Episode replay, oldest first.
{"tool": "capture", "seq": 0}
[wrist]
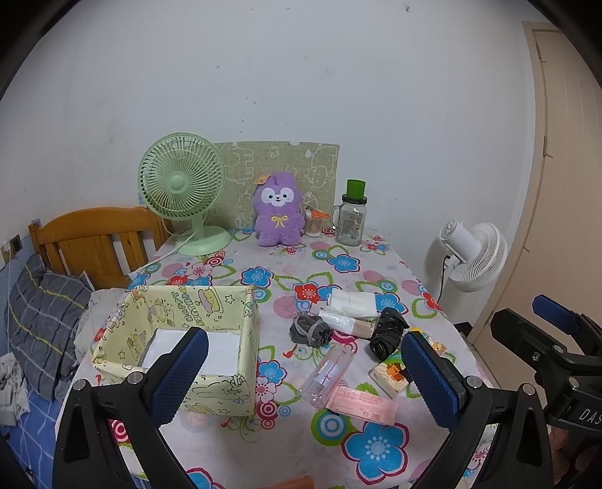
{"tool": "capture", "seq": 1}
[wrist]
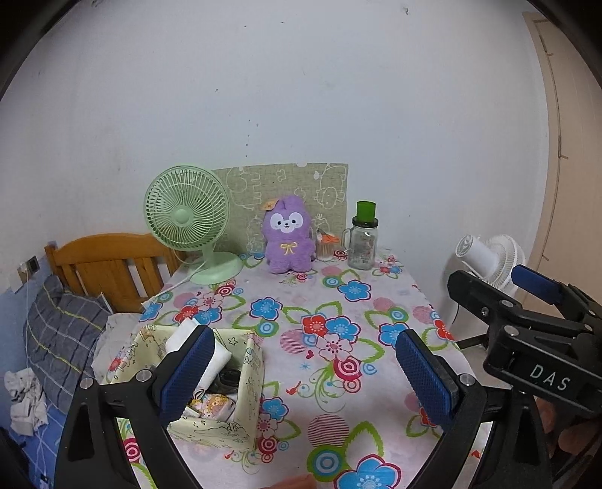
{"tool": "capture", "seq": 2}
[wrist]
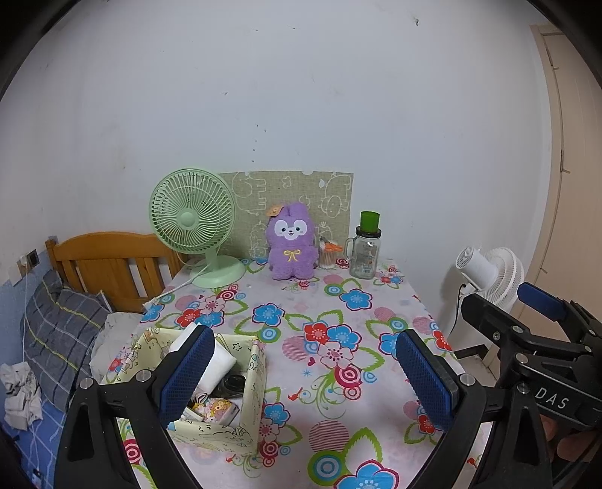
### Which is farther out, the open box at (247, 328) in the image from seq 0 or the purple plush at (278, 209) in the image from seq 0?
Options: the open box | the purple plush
the purple plush

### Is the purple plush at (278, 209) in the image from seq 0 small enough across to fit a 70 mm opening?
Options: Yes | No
No

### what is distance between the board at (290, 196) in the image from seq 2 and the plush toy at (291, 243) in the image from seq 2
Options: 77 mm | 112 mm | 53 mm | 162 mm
162 mm

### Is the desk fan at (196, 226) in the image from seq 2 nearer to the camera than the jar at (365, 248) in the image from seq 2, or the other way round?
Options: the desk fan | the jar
the desk fan

